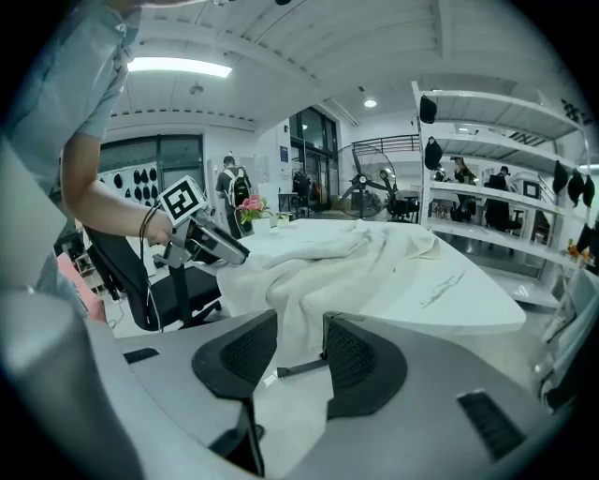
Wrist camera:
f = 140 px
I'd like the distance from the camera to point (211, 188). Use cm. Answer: It's 234.3cm away.
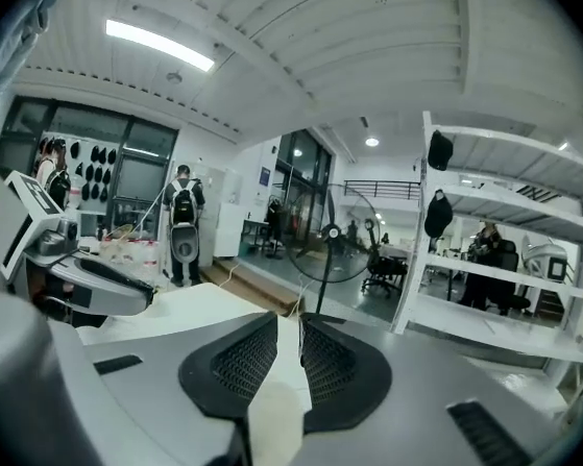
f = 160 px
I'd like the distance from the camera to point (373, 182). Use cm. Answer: It's 625.9cm away.
